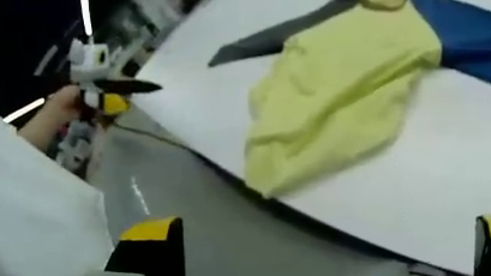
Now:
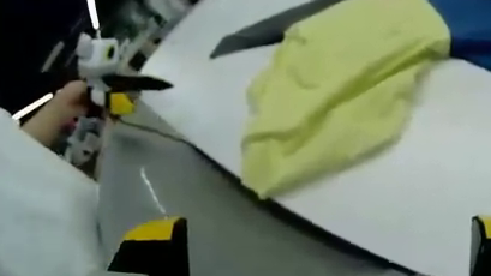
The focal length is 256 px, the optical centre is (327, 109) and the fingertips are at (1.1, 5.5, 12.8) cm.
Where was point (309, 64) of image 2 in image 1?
[308, 72]
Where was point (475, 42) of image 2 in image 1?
[465, 52]
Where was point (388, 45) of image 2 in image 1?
[383, 55]
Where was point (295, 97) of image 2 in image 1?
[296, 103]
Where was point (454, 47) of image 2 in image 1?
[445, 57]
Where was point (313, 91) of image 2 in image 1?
[313, 98]
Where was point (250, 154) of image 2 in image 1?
[253, 156]
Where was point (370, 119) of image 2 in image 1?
[368, 121]
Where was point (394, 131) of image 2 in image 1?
[390, 133]
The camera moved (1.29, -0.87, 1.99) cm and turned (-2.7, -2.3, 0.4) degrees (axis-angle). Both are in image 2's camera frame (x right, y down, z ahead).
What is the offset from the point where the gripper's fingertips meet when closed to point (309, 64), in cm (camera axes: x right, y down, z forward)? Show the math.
Same point in image 1: (308, 72)
Lens distortion: small
With the camera's turn undone = (308, 72) rotated by (2.7, 2.3, -0.4) degrees = (318, 60)
Parallax in x = 318 - 309 = 9 px, too small to triangulate
Estimated depth ≈ 36.6 cm
Right of the camera = (x - centre x) × depth / focal length = (309 - 327) × 36.6 / 256 = -2.6 cm
Down from the camera = (y - centre y) × depth / focal length = (64 - 109) × 36.6 / 256 = -6.4 cm
Offset = (right, down, depth) - fingertips = (-2.6, -6.4, 36.6) - (1.1, 5.5, 12.8) = (-3.7, -11.9, 23.8) cm
Would the fingertips close on that exact spot? no
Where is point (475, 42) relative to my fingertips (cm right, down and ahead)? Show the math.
Same point in image 1: (465, 52)
Lens distortion: too large to triangulate
Estimated depth ≈ 24.2 cm
Right of the camera ≈ 16.4 cm
Down from the camera ≈ -7.4 cm
Offset = (right, down, depth) - fingertips = (16.4, -7.4, 24.2) - (1.1, 5.5, 12.8) = (15.3, -12.9, 11.4) cm
Would the fingertips close on that exact spot? no
